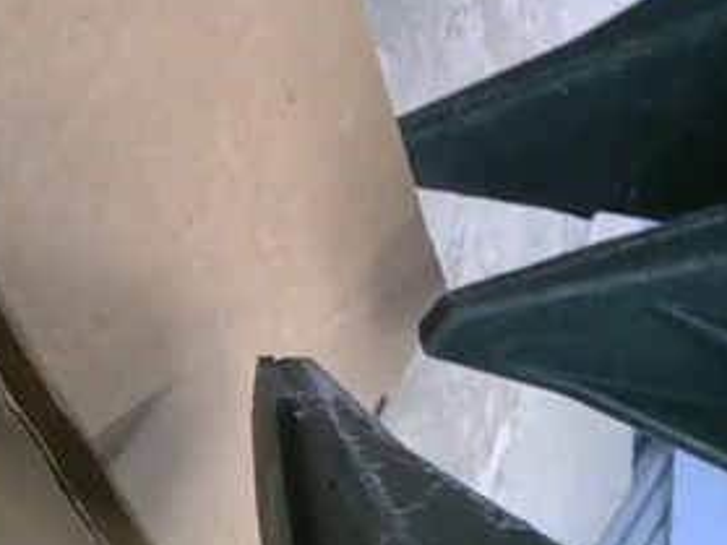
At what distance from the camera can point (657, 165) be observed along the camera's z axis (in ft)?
0.767

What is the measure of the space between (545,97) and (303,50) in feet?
0.192

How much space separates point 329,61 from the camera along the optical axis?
17.8 cm

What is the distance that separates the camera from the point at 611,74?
0.692ft

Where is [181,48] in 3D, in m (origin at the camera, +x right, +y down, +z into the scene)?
(-0.024, -0.029, 0.143)

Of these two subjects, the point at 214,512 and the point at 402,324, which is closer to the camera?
the point at 214,512

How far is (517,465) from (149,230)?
13.70 inches

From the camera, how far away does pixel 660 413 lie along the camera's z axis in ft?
0.684

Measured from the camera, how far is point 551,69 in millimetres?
211

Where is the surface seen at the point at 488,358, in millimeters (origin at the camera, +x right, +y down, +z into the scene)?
(20, 14, 197)

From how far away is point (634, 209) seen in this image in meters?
0.243

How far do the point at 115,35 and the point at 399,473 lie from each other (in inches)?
2.43

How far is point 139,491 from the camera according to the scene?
14.8 cm

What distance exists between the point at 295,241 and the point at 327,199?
1.1 cm

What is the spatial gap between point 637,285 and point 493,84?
4.8 centimetres

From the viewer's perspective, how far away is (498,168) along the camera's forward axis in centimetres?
22.4

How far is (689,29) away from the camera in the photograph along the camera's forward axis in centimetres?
20.9

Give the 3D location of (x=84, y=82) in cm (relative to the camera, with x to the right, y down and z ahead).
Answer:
(-3.3, -2.2, 12.8)

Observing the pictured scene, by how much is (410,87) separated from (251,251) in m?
0.183
